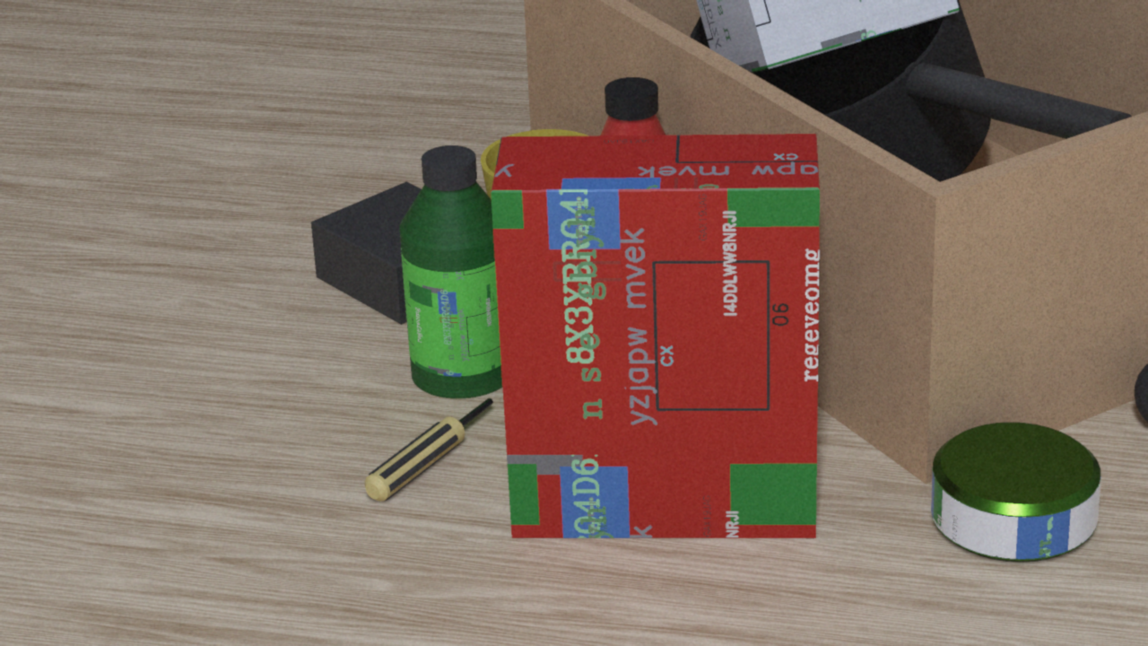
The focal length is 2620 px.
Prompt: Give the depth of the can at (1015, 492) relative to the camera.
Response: 1.31 metres

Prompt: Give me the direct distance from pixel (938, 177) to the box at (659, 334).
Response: 0.35 metres

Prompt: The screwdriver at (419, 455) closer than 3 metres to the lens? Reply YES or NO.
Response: YES

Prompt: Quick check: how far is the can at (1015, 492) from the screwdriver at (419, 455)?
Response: 0.32 metres

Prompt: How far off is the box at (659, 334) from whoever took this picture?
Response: 1.29 metres

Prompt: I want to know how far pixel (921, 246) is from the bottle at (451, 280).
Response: 0.27 metres

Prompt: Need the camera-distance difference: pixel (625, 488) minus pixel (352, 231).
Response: -0.24 metres

